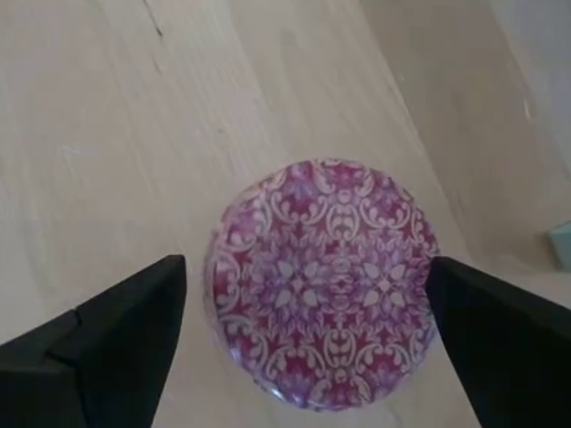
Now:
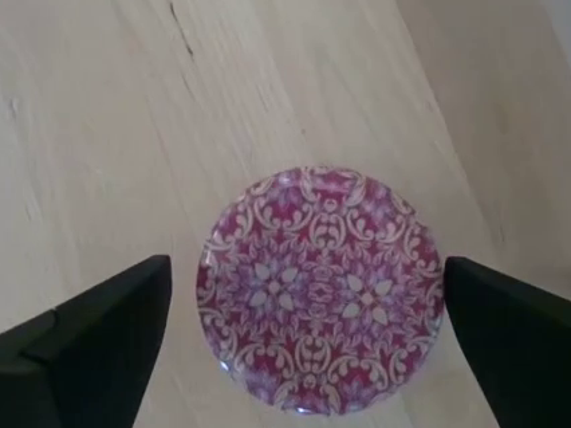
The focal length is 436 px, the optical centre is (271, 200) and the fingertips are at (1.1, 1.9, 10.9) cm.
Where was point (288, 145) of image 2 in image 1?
[262, 129]
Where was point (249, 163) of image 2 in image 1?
[224, 147]
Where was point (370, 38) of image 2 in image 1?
[335, 27]
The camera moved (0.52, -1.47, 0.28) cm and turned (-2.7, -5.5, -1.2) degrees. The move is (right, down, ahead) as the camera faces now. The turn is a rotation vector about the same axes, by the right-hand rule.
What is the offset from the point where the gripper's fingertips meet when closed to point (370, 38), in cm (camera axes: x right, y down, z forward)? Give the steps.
In image 1: (335, 27)
Lens distortion: small
Corrected for the turn = (335, 27) rotated by (2.7, 5.5, 1.2) degrees = (384, 1)
Shift in y = 1 − 38 = -37 px
Pixels from centre = 1 − 200 = -199 px
Depth = (focal length × move down − pixels from centre × move ahead) / shift = (436 × (-1.47) − (-199) × 0.28) / (-37) = (-640.92 − (-55.72)) / (-37) = -585.2 / (-37) = 15.8 cm
Right of the camera = (x − centre x) × depth / focal length = (370 − 271) × 15.8 / 436 = 3.6 cm
Down from the camera = (y − centre y) × depth / focal length = (38 − 200) × 15.8 / 436 = -5.9 cm
From the fingertips = (right, down, depth) − fingertips = (3.6, -5.9, 15.8) − (1.1, 1.9, 10.9) = (2.5, -7.8, 4.9) cm
If I closed now, would that point be between the fingertips? no
